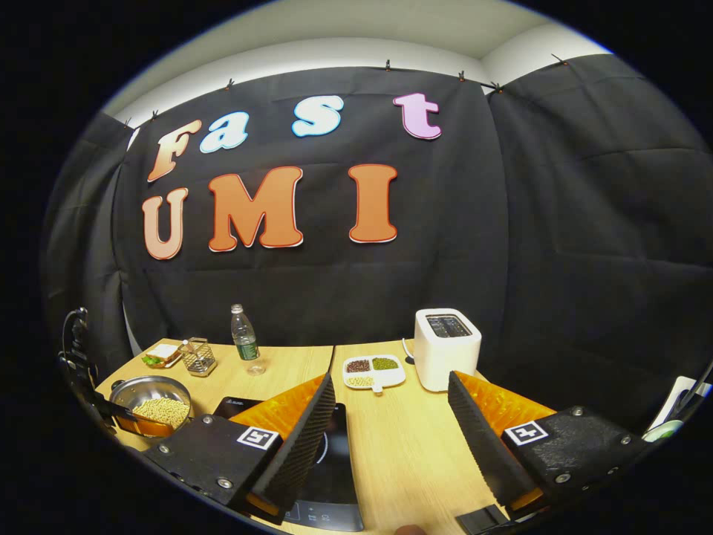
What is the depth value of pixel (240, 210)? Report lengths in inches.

Pixel (240, 210) lies at roughly 30 in from the camera.

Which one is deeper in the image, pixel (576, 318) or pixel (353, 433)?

Of pixel (353, 433) and pixel (576, 318), the more distant from the viewpoint is pixel (576, 318).

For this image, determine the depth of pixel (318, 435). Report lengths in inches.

Looking through the camera, pixel (318, 435) is about 4 in away.

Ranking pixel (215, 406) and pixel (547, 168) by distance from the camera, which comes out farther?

Given pixel (215, 406) and pixel (547, 168), the farther one from the lens is pixel (547, 168).

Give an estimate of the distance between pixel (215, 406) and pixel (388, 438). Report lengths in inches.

A straight line from pixel (215, 406) to pixel (388, 438) would be 16 in long.

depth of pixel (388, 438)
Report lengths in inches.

The depth at pixel (388, 438) is 13 in.

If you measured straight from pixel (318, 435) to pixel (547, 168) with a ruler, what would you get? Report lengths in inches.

The segment joining pixel (318, 435) and pixel (547, 168) has a length of 40 in.

